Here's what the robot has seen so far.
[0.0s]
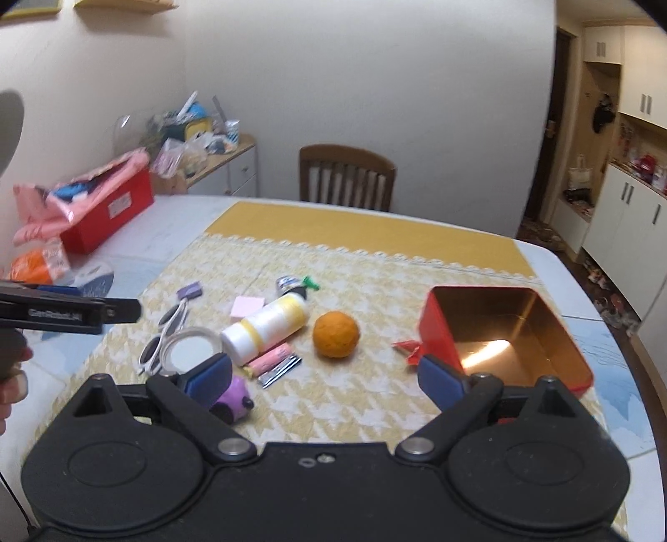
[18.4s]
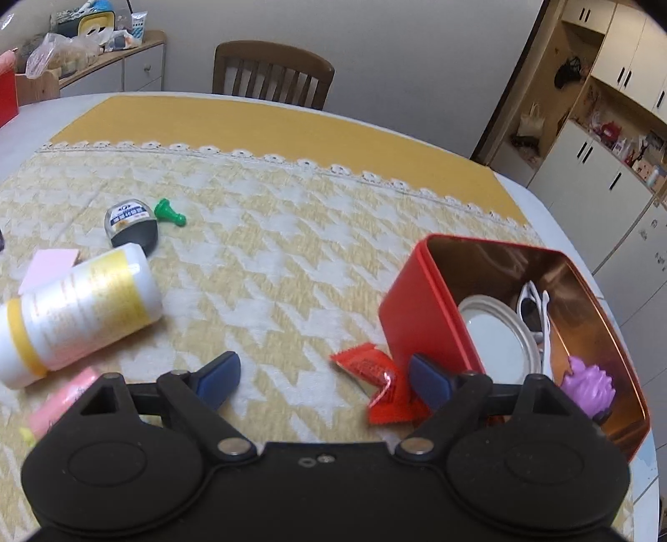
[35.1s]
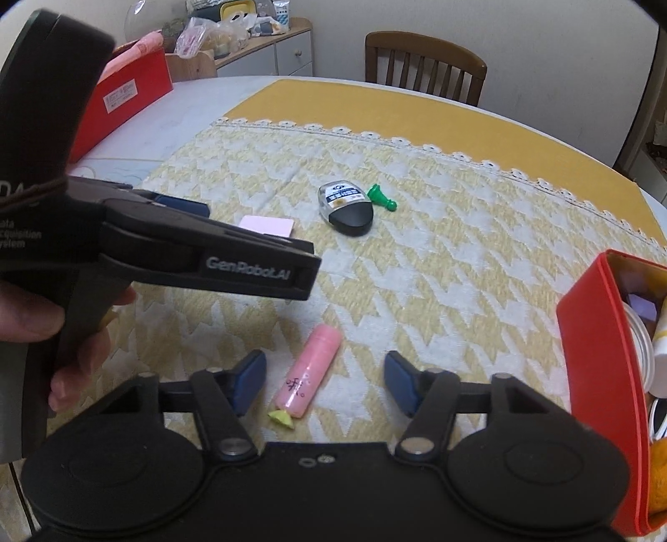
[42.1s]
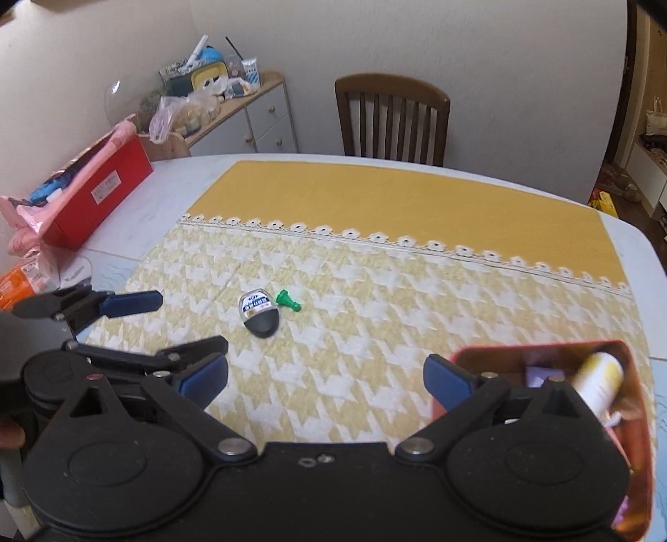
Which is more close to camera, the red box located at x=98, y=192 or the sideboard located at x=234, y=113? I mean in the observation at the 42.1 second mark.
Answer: The red box
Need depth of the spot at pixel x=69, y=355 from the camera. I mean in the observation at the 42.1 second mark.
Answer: Approximately 12.1 cm
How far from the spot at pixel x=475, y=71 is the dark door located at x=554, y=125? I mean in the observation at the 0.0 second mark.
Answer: Approximately 211.2 cm
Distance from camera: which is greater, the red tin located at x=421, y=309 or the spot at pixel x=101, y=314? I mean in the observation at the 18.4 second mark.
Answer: The red tin located at x=421, y=309
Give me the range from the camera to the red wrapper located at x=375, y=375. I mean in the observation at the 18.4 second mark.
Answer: Approximately 15.6 cm
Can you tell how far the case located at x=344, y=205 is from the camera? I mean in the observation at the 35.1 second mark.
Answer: Approximately 23.0 cm
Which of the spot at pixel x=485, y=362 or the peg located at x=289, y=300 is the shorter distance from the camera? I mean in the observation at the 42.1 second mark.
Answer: The spot at pixel x=485, y=362
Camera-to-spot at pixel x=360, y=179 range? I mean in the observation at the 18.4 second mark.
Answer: Approximately 31.2 cm
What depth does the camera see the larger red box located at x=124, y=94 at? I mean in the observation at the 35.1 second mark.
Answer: Approximately 40.0 cm
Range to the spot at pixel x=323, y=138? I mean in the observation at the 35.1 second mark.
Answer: Approximately 32.0 cm
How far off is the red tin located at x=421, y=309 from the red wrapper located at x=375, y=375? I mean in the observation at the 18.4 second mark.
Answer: Approximately 4.2 cm
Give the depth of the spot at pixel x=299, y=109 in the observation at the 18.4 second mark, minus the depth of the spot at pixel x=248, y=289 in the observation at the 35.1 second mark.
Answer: 29.9 cm
